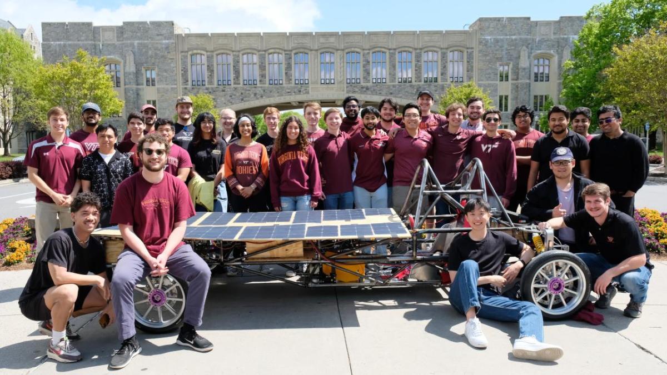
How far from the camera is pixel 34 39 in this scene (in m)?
69.6

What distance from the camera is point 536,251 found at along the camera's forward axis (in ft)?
16.5

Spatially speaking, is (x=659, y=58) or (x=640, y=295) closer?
(x=640, y=295)

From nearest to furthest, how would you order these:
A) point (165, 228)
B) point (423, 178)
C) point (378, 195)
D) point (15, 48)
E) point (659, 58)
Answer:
point (165, 228)
point (423, 178)
point (378, 195)
point (659, 58)
point (15, 48)

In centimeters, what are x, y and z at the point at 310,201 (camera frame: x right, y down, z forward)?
(-32, 20, 632)

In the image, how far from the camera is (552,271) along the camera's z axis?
4.73 meters

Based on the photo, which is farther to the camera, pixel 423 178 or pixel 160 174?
pixel 423 178

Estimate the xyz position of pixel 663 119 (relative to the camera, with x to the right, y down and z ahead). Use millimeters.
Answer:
(16911, -3470, 23547)

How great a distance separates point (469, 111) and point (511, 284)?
3570 mm

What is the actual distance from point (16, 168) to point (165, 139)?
27.7 metres

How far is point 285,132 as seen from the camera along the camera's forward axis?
621 centimetres

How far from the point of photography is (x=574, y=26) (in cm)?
4684

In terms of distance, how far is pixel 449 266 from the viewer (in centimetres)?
476

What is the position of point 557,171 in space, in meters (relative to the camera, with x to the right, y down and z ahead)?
(2.64, -0.19, 5.42)

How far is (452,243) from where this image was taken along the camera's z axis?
482 cm

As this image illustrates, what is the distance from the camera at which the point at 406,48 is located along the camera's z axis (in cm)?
4634

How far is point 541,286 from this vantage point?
15.4 feet

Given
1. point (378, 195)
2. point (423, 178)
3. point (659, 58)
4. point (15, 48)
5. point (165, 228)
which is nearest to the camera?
point (165, 228)

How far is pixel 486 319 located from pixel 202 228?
3.17m

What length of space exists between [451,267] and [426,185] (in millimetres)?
2200

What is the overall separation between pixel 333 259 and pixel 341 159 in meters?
1.95

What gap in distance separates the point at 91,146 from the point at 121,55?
4721cm

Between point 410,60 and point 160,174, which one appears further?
point 410,60
